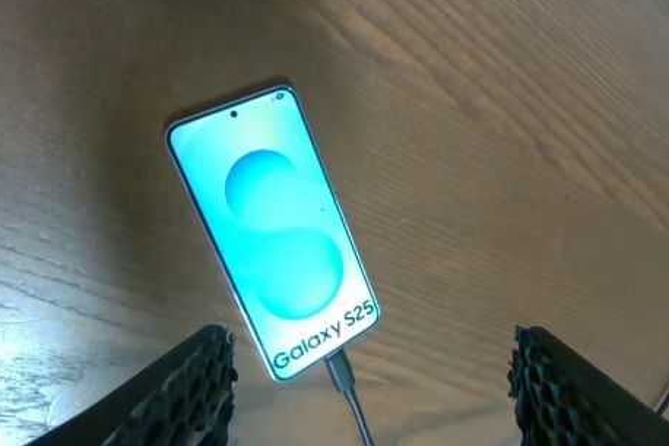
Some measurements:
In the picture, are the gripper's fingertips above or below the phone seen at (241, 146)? Below.
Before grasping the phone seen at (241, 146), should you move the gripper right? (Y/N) N.
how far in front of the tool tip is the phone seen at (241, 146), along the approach 14.9 cm.
